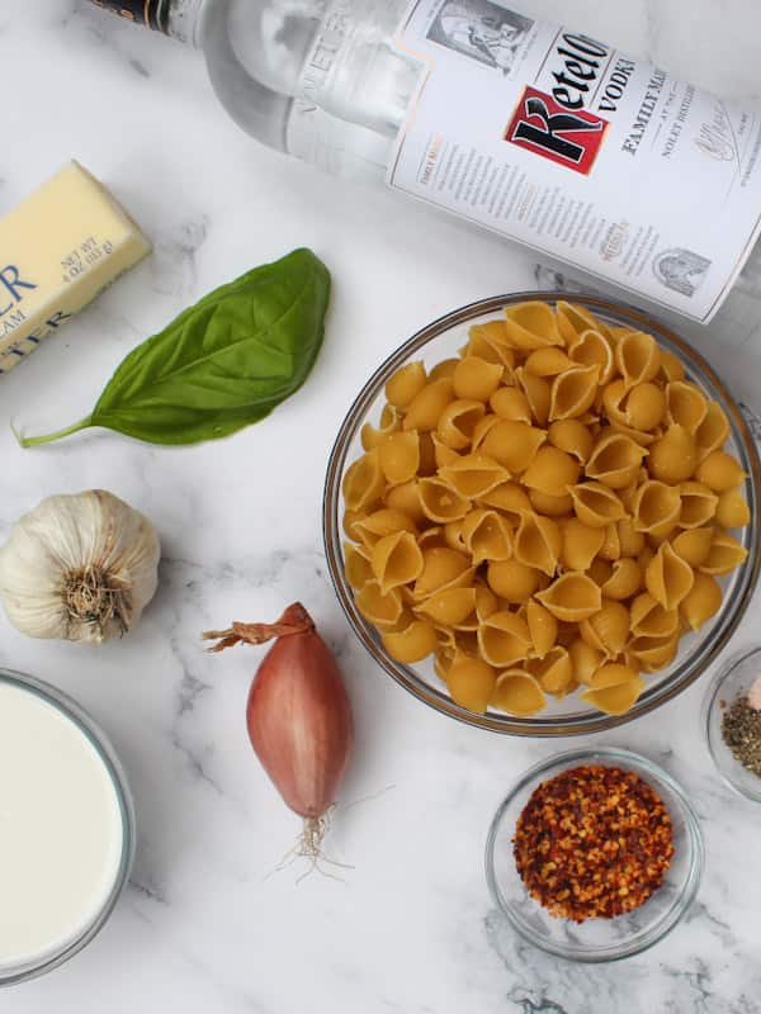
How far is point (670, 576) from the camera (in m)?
0.611
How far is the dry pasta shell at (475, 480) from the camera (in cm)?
60.5
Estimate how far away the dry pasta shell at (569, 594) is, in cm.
60.8
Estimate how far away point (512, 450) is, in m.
0.607
